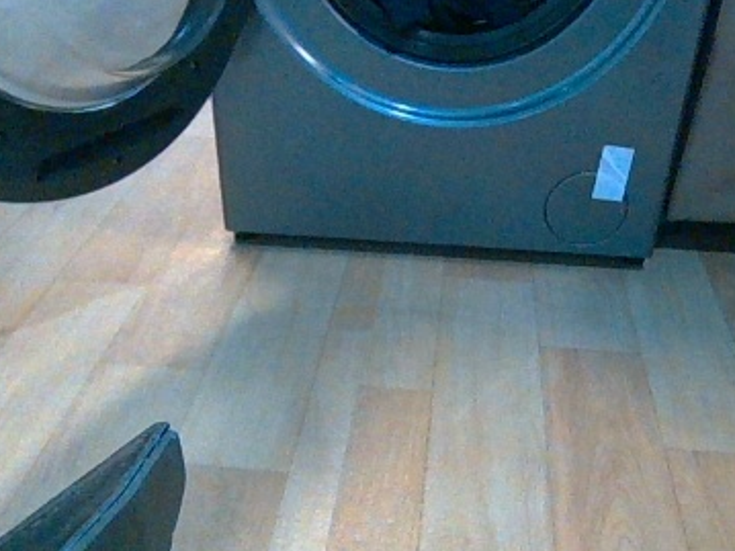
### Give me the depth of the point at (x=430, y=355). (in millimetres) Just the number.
1001

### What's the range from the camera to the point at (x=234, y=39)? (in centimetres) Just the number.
93

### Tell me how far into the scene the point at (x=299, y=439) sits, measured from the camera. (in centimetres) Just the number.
88

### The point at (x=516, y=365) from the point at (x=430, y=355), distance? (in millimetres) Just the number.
106

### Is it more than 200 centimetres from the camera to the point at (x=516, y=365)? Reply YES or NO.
NO

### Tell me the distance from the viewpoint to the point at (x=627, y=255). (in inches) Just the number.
45

